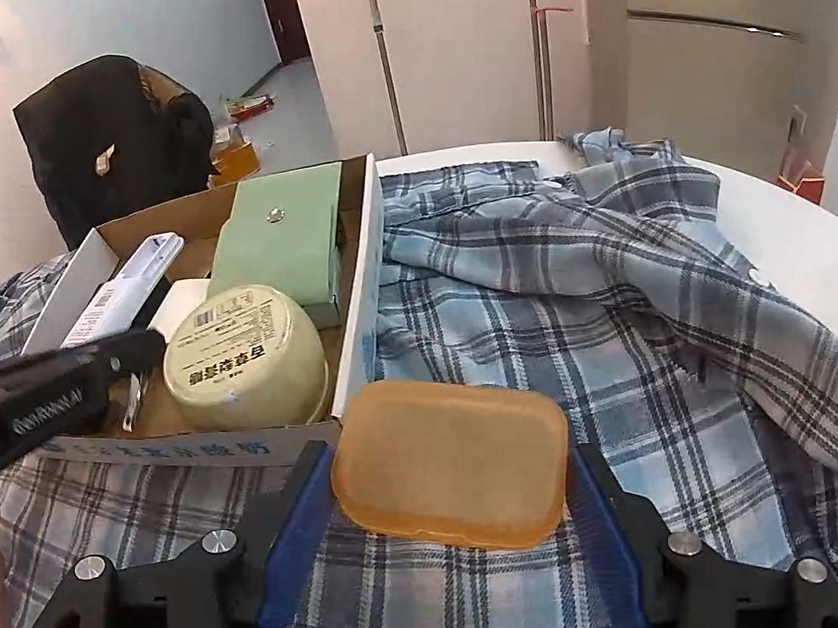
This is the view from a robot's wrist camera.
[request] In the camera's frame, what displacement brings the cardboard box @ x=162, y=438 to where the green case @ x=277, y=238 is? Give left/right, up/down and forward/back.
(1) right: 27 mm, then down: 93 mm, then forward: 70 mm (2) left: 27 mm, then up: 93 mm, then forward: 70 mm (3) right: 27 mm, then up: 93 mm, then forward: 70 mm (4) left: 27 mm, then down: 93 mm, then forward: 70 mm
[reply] 3
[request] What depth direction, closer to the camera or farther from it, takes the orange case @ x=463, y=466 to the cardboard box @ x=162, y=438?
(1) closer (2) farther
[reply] 2
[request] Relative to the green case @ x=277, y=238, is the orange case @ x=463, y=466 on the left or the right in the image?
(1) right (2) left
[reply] 1
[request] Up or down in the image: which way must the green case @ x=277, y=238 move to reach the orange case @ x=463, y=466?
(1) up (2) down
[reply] 2
